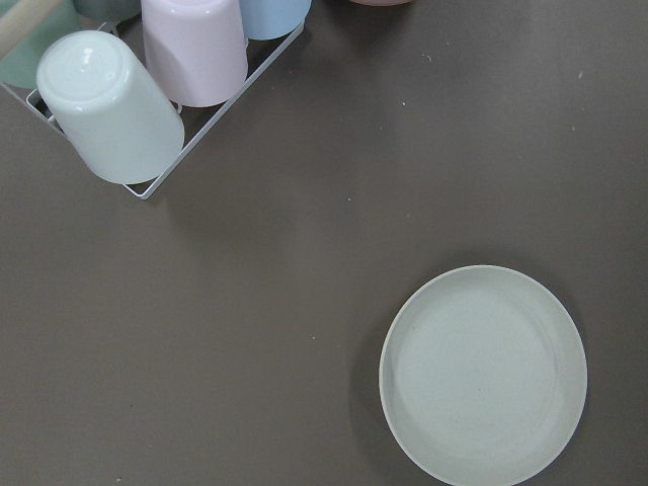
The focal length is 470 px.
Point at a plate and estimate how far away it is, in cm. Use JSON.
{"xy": [484, 369], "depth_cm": 45.2}
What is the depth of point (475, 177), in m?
0.470
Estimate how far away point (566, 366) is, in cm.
45.9
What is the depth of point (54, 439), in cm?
40.2
